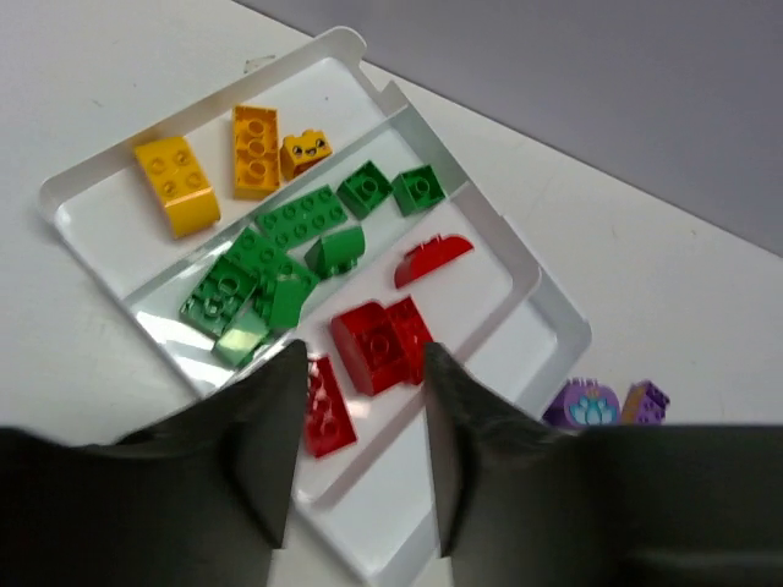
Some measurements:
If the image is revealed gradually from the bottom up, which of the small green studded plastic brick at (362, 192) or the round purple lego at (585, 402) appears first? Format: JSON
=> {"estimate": "the round purple lego"}
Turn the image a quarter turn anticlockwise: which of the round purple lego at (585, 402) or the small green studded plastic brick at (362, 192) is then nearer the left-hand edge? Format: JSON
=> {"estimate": "the small green studded plastic brick"}
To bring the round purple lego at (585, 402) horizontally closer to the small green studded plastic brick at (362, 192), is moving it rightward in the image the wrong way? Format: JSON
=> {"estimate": "yes"}
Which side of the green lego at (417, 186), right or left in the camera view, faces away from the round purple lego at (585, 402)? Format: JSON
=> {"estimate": "left"}
